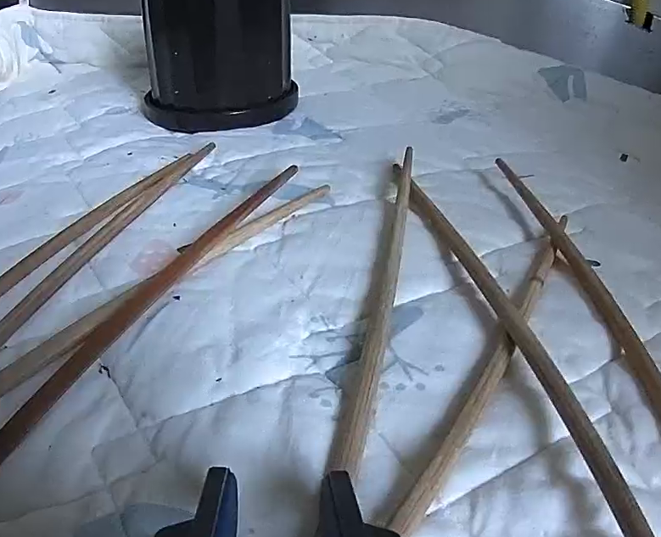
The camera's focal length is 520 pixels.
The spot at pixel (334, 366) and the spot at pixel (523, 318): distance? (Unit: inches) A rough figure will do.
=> roughly 3 in
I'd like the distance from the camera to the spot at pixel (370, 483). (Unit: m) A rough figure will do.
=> Roughly 0.13 m from the viewpoint.
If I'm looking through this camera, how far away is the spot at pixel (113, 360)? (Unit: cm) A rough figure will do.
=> Close to 17 cm.
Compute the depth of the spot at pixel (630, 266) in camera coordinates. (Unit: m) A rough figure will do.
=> I'd say 0.23 m.
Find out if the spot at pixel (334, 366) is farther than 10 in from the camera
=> No.
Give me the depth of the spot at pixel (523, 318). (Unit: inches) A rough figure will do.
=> About 7 in.
